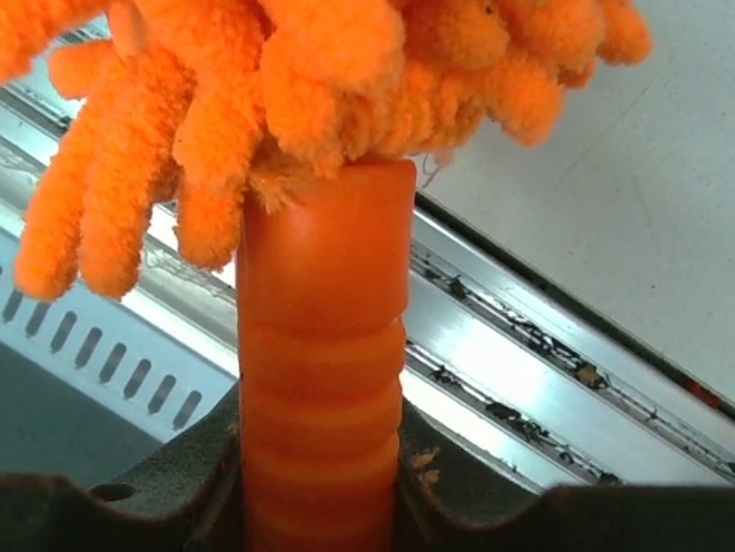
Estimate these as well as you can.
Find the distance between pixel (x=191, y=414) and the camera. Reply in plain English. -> Roughly 8.9 inches from the viewpoint.
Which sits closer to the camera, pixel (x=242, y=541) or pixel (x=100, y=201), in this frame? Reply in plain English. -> Pixel (x=100, y=201) is nearer the lens.
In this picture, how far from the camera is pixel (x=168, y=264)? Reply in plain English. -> Maybe 8.4 inches.
